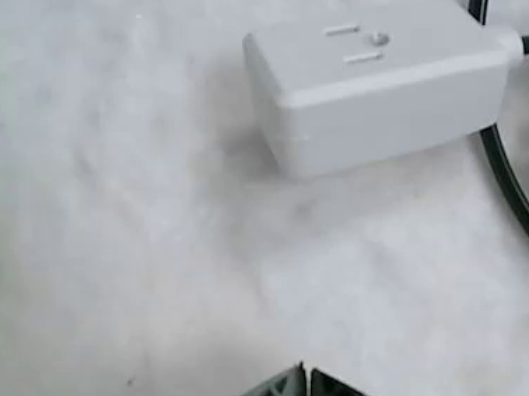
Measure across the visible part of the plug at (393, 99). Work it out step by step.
Physical size ≈ 2.9 cm
Opposite edges: (373, 7), (405, 152)
Size in the image = √((405 - 373)² + (152 - 7)²) = 148 px
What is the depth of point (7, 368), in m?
0.13
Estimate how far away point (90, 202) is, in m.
0.14
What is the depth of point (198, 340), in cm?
13.2
